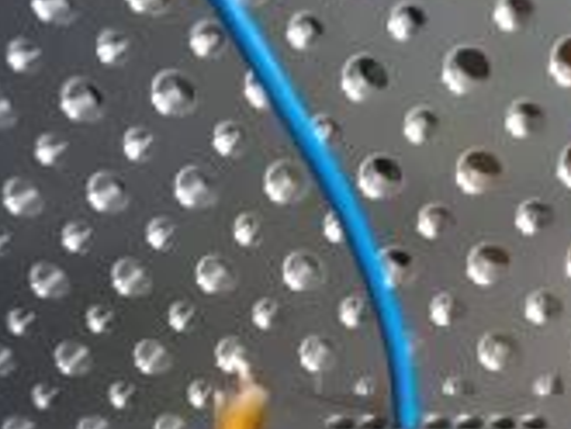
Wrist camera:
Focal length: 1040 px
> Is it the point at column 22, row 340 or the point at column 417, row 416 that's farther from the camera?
The point at column 22, row 340
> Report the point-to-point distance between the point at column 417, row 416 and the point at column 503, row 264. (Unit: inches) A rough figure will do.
4 in
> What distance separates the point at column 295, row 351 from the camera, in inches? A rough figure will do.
9 in
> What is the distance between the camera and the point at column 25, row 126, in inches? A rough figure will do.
9 in
